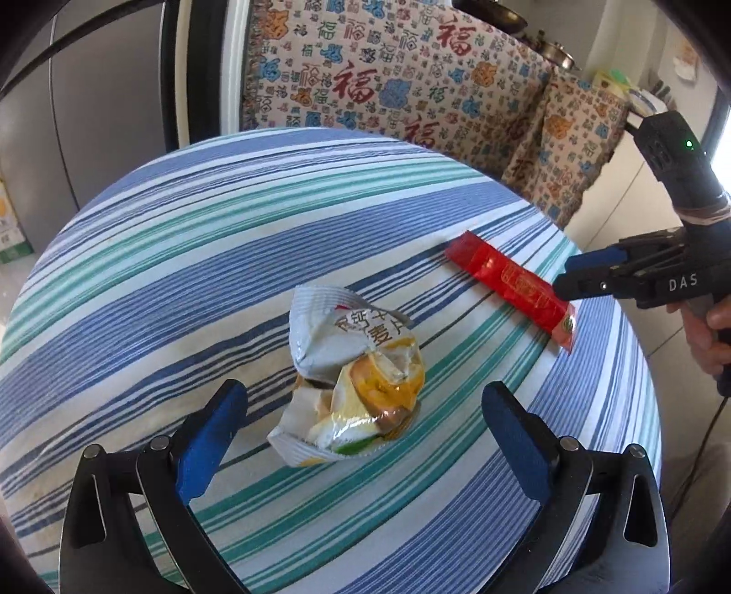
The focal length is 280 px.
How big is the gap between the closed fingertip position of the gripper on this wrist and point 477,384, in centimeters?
7.5

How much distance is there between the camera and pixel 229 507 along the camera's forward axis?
8.8cm

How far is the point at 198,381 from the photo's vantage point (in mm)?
119

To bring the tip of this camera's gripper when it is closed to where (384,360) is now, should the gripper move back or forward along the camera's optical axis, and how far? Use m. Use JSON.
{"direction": "back", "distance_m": 0.034}

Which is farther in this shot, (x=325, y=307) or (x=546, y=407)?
(x=546, y=407)

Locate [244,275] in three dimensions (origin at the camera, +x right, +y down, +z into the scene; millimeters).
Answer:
(-74, -17, 165)

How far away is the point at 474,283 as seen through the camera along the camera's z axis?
209 millimetres

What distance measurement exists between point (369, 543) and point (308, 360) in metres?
0.091

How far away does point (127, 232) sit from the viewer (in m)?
0.162

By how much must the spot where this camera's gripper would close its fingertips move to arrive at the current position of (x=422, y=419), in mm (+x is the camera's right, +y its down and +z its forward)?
(31, 26, 4)

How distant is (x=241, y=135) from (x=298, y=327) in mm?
331

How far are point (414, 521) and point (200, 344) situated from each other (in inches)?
5.53

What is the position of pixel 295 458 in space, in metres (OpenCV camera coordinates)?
(-0.023, 0.054, 0.085)

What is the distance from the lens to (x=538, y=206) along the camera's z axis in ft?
2.681

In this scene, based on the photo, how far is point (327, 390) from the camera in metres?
0.088

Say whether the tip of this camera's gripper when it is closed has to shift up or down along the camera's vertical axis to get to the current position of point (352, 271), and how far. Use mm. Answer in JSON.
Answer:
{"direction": "up", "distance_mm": 56}

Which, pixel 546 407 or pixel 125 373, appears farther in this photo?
pixel 546 407

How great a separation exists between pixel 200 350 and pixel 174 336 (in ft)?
0.064

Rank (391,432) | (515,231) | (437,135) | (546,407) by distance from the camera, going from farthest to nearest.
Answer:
(437,135), (515,231), (546,407), (391,432)

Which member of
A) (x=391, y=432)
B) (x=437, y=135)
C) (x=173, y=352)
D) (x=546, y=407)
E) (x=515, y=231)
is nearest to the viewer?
(x=391, y=432)

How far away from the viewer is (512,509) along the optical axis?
0.107 m

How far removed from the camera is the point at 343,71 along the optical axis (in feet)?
1.789

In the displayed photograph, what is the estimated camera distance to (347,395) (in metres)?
0.084

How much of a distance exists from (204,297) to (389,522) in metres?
0.157

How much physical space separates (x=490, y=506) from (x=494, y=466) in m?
0.024

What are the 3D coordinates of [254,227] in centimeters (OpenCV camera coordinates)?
(-8.1, -5.7, 19.3)

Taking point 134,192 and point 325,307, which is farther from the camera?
point 134,192
